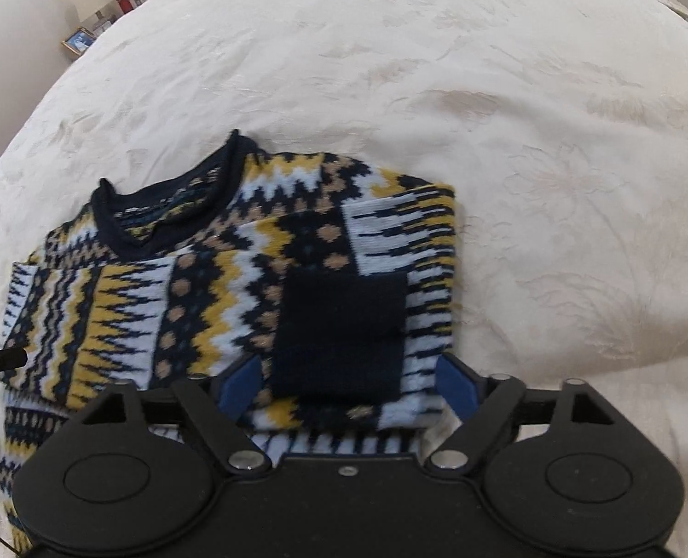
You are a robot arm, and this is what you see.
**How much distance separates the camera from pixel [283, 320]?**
17.8cm

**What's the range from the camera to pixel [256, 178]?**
22.0cm

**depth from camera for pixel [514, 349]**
15.0cm

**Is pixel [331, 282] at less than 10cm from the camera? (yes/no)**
No

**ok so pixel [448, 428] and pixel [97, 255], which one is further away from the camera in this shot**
Pixel [97, 255]

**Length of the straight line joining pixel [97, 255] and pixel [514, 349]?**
30.8cm

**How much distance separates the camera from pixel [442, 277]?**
17.1cm

